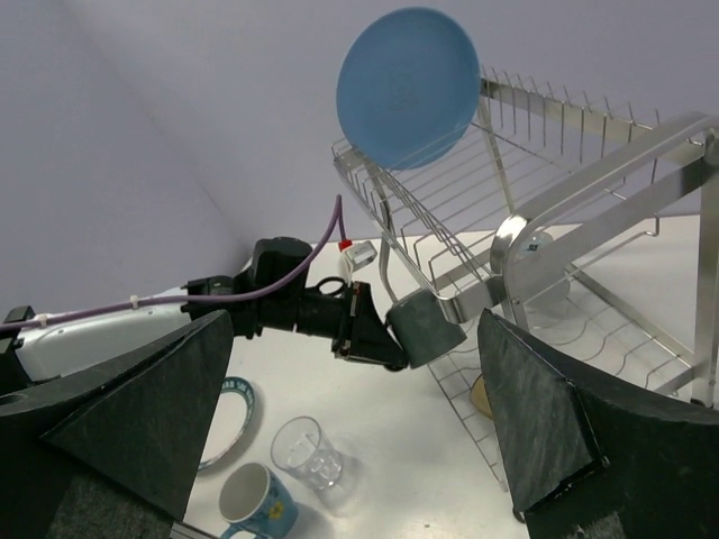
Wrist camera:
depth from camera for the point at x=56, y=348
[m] 0.478
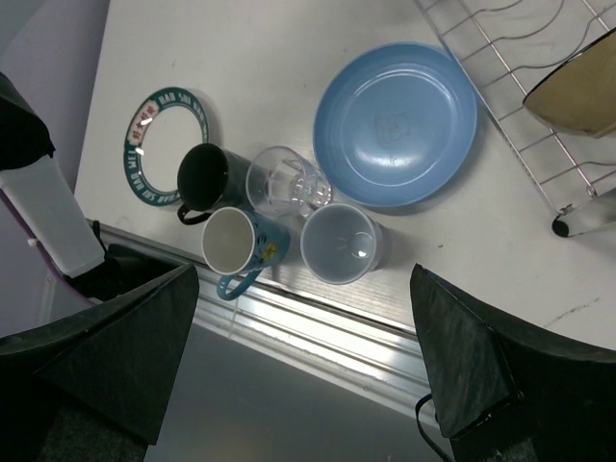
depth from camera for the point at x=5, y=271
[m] 0.732
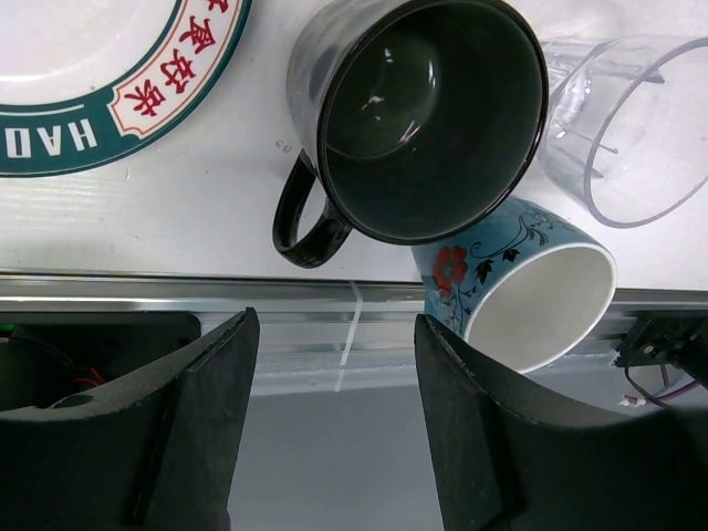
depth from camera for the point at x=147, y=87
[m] 0.182
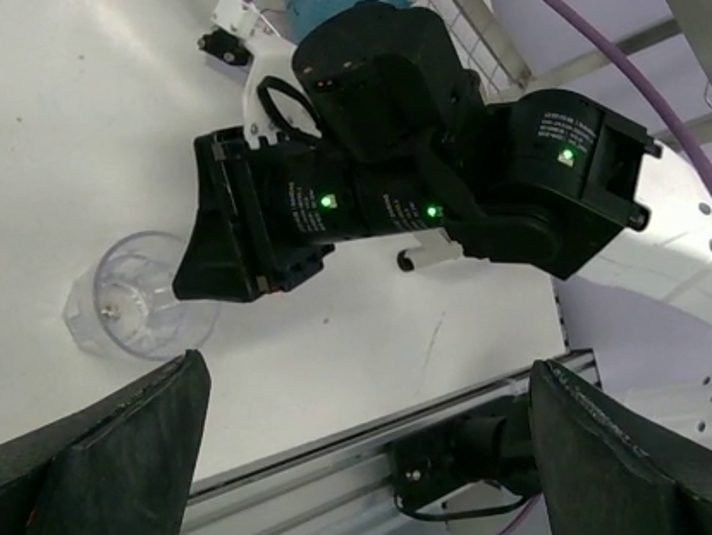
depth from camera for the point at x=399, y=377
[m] 0.669
